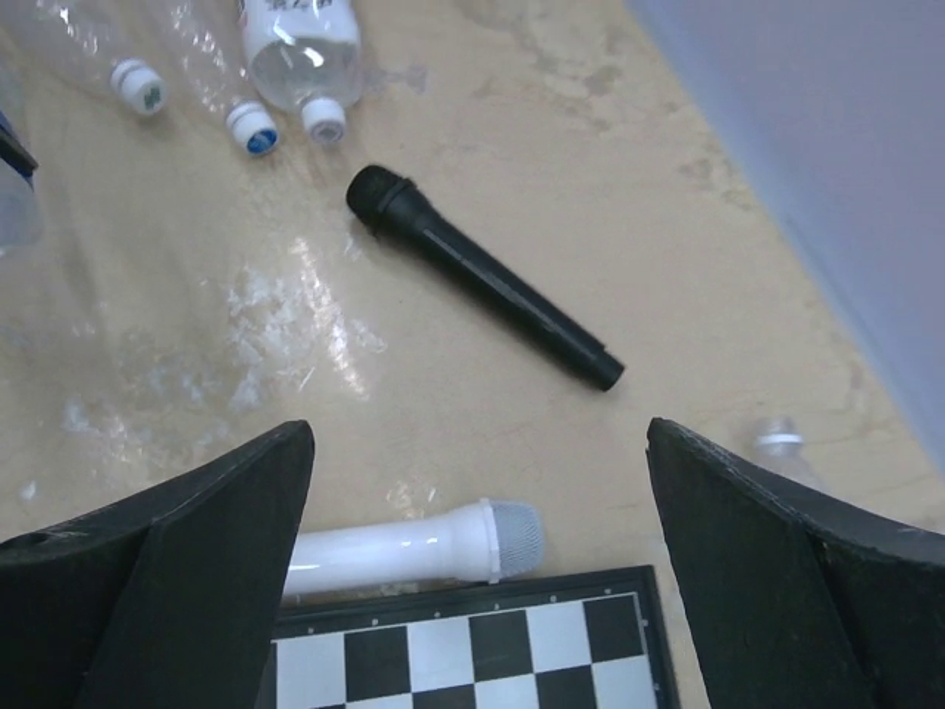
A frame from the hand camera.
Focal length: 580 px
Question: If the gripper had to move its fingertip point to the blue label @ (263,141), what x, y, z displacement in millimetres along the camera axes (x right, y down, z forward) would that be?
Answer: (-160, -181, 273)

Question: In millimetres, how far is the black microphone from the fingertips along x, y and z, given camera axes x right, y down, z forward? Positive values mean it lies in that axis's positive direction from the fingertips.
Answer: (-65, -129, 246)

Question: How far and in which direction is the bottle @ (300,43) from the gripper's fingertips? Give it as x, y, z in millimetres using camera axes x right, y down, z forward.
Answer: (-127, -241, 251)

